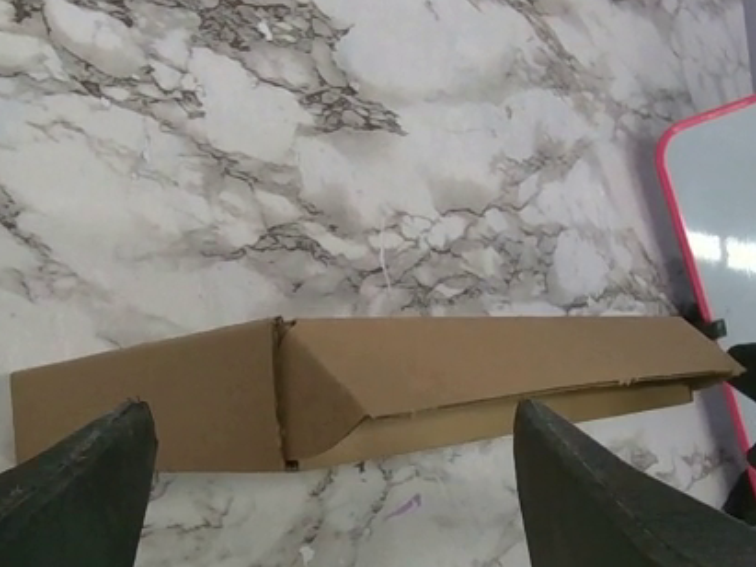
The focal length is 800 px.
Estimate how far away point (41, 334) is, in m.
0.258
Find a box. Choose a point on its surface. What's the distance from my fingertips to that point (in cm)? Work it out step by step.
Where the fingertips would meet: pixel (330, 418), depth ≈ 14.9 cm
Box: pixel (278, 394), depth ≈ 16.2 cm
Ahead = object depth - fingertip depth = 16.2 - 14.9 = 1.3 cm
Right of the fingertips ≈ -1.1 cm
Down from the fingertips ≈ -0.3 cm
Straight-line distance = √(ahead² + right² + down²) = √(1.3² + (-1.1)² + (-0.3)²) = 1.7 cm
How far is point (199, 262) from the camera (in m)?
0.306
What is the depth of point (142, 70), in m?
0.298
